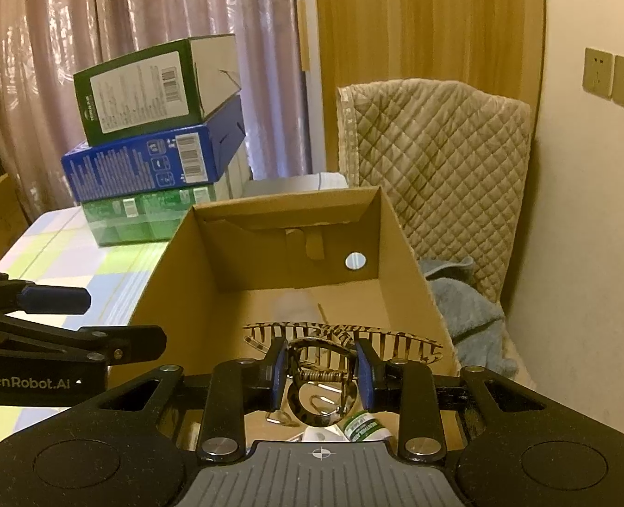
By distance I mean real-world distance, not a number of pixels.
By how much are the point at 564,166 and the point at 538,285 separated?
0.306 m

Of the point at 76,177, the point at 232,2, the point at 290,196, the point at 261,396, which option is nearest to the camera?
the point at 261,396

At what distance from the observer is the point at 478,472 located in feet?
0.149

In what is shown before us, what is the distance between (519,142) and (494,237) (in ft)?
0.740

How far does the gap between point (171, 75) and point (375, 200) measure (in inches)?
12.54

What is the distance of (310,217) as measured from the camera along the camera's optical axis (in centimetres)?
37.7

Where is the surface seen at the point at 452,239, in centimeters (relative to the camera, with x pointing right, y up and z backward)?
(30.9, 3.2, -72.0)

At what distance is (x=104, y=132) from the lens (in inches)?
17.37

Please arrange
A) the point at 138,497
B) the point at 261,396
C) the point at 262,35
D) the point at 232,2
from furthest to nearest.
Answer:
the point at 262,35 > the point at 232,2 > the point at 261,396 > the point at 138,497

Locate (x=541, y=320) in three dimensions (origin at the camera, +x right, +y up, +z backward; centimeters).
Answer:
(57.6, -16.4, -72.2)

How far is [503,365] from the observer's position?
0.599 meters

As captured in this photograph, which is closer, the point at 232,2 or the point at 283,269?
the point at 283,269

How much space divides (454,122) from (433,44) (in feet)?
0.543

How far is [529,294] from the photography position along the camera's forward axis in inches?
30.53

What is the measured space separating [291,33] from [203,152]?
1.053 metres

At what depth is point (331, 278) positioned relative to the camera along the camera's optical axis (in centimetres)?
43.0

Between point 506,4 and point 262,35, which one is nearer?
point 506,4

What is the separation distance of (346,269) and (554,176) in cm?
57.7

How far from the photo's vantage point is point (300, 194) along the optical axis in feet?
1.192

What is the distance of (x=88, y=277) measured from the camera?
49.6cm

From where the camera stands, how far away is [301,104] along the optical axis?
137.3 cm

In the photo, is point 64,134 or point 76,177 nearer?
point 76,177

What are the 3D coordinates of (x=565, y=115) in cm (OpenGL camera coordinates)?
(53.4, 29.7, -54.7)
